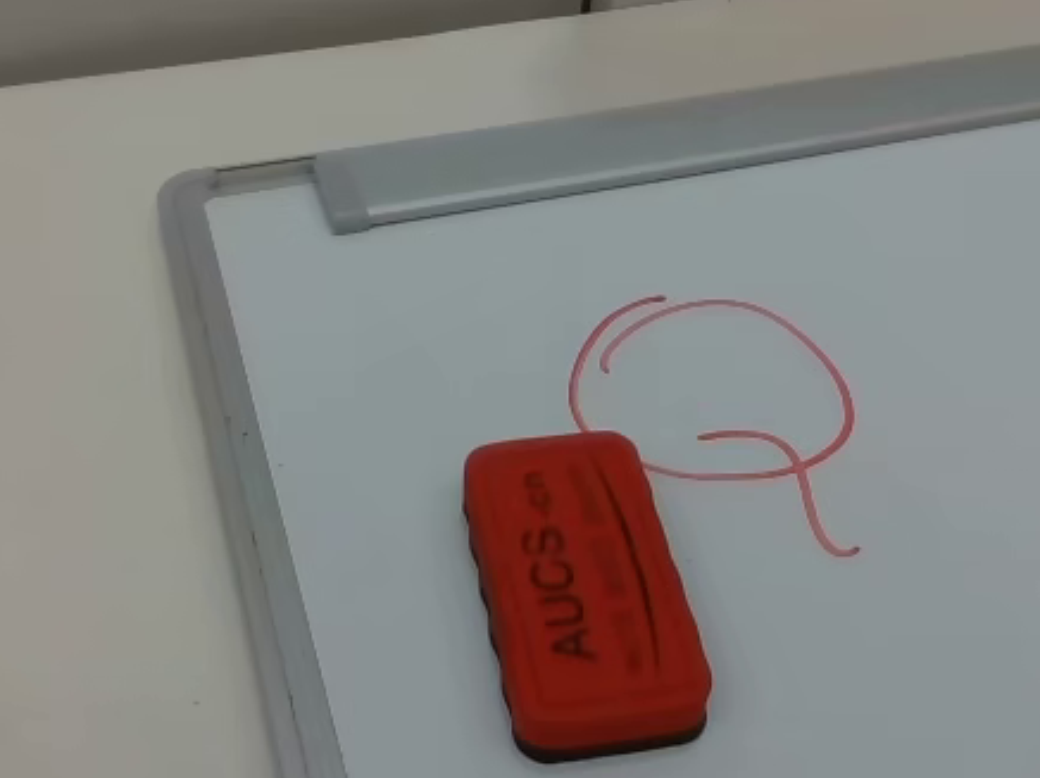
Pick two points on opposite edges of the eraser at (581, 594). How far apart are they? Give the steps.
Actual span ≈ 5.9 cm
Opposite edges: (487, 615), (676, 573)
Apparent span = √((676 - 487)² + (615 - 573)²) = 194 px
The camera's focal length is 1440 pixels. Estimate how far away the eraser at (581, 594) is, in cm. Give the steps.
Distance = focal length · actual span / apparent span = 1440 · 5.9 / 194 = 43.8 cm
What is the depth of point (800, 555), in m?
0.471
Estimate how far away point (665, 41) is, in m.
0.657
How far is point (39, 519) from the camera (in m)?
0.471
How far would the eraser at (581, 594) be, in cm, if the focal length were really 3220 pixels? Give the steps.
Distance = focal length · actual span / apparent span = 3220 · 5.9 / 194 = 97.9 cm
